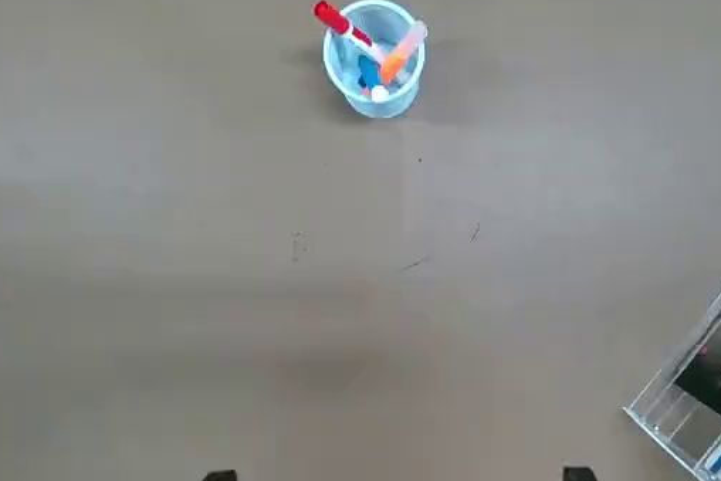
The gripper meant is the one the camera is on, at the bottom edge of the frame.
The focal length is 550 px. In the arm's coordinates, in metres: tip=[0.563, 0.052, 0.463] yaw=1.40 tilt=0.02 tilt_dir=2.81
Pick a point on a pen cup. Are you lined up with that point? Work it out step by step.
Pen cup: pixel (372, 54)
Spot straight below the gripper: (428, 290)
Error right in the picture ≈ -0.050 m
Error up in the picture ≈ 0.230 m
Picture right, in the arm's axes = (cos(yaw), sin(yaw)) = (cos(1.40), sin(1.40)) = (0.170, 0.985)
Picture up, in the arm's axes = (-sin(yaw), cos(yaw)) = (-0.985, 0.170)
Move = error right × picture right + error up × picture up = -0.050 × (0.170, 0.985) + 0.230 × (-0.985, 0.170) = (-0.235, -0.010) m
Goal = tip + move = (0.563, 0.052) + (-0.235, -0.010) = (0.328, 0.042) m
Distance to move = √((-0.235)² + (-0.010)²) = 0.235 m
Lined up (within 0.02 m)? 0.235 ≥ 0.02, so no
